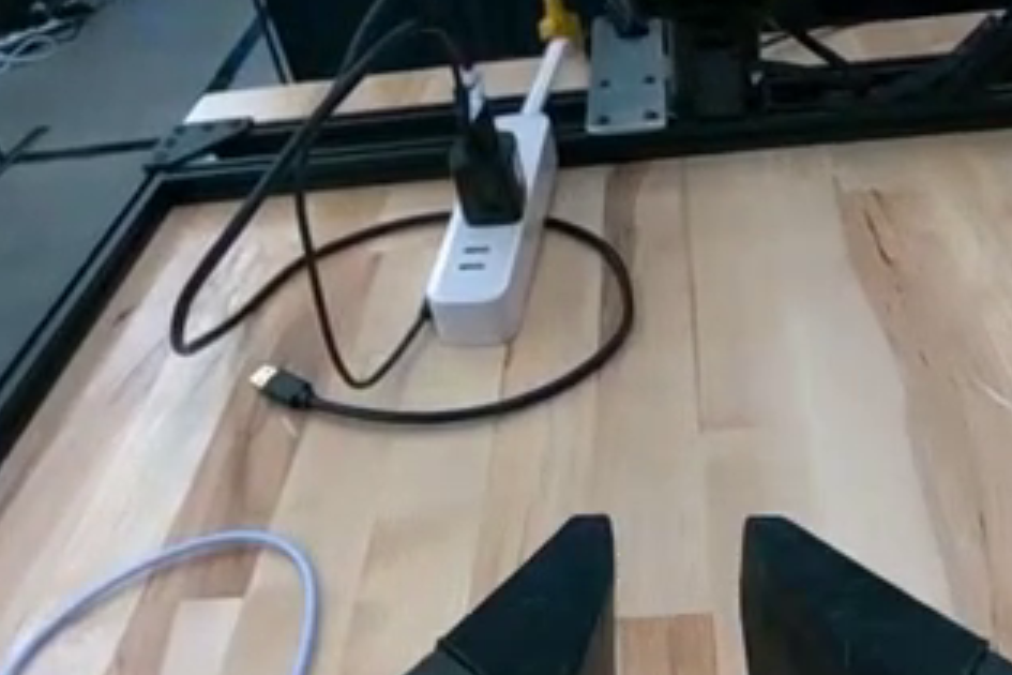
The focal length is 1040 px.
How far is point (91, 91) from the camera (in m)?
3.187
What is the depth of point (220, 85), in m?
3.105
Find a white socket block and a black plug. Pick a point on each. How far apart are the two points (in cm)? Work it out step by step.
White socket block: pixel (480, 287), depth ≈ 51.6 cm
Black plug: pixel (486, 149), depth ≈ 53.8 cm
Difference across the image ≈ 7.3 cm
Depth difference = 53.8 − 51.6 = 2.2 cm
Total distance = √(difference across the image² + depth difference²) = √(7.3² + 2.2²) = 7.6 cm
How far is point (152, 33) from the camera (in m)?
3.540
